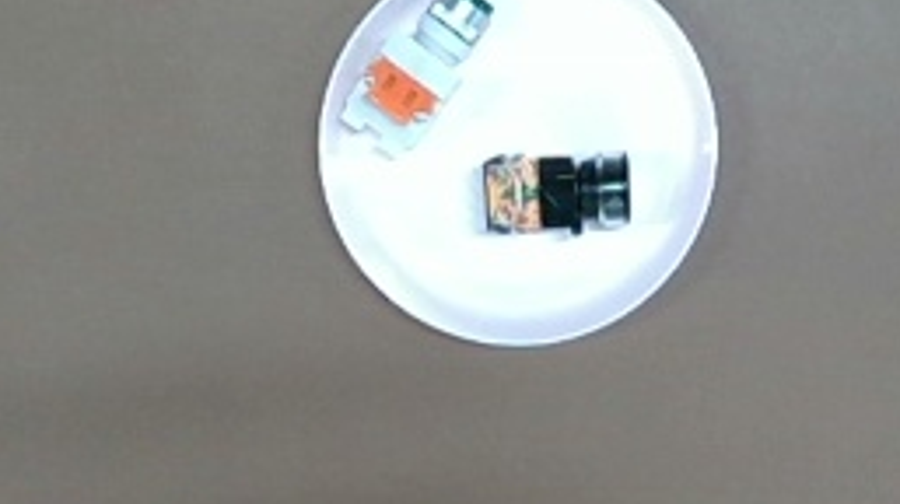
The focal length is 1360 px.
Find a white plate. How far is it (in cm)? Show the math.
Location: (579, 71)
Opposite edges: (320, 147), (716, 147)
Size in the image = 716 − 320 = 396 px
Real size ≈ 18.3 cm
Distance = focal length × real size / size in the image = 1360 × 18.3 / 396 = 62.8 cm
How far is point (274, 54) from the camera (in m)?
0.638
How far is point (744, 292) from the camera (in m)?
0.647
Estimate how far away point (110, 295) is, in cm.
64.9
